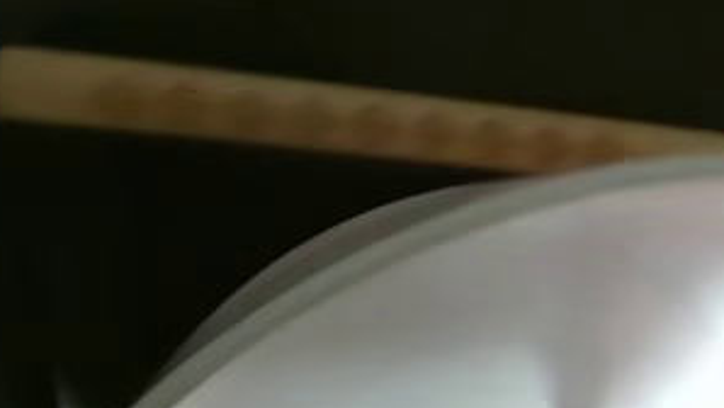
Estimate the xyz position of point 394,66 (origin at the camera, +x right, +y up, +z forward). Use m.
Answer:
(0.004, 0.016, 0.096)

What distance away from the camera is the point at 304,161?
3.77 inches

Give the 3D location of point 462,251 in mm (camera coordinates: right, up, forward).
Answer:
(11, -6, 92)

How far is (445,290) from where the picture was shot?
0.09 meters

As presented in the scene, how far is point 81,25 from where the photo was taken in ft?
0.29

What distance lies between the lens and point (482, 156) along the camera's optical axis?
10.0 cm

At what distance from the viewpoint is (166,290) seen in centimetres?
9.6

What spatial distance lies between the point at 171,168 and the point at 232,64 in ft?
0.05

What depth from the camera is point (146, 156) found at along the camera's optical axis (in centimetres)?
9.2

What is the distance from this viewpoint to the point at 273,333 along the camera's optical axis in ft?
0.30

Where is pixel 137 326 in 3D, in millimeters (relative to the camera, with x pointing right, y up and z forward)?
(-28, -15, 96)

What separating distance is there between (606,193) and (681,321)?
0.02m

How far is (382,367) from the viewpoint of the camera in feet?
0.31

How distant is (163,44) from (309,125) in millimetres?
19

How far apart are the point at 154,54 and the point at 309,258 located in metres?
0.03

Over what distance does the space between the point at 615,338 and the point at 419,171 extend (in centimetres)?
3.2

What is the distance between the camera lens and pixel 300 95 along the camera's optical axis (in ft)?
0.31

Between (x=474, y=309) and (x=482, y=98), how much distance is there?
2.6 cm
